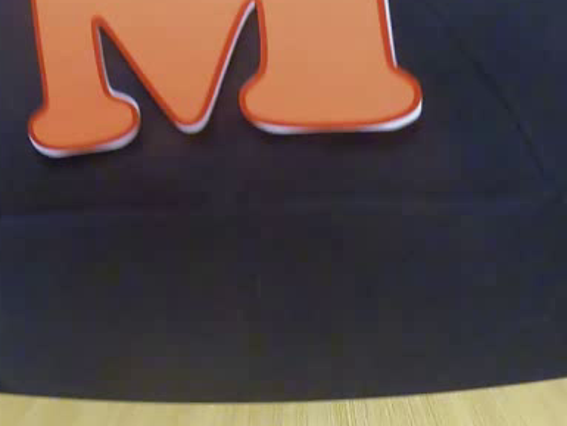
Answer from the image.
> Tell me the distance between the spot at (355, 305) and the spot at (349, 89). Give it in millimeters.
245mm
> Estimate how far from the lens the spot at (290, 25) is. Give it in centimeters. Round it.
36cm
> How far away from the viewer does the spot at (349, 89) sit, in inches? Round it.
15in
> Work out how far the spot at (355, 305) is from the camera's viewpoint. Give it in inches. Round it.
19in
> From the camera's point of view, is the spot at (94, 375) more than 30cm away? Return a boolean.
True
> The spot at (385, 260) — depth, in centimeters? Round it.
45cm
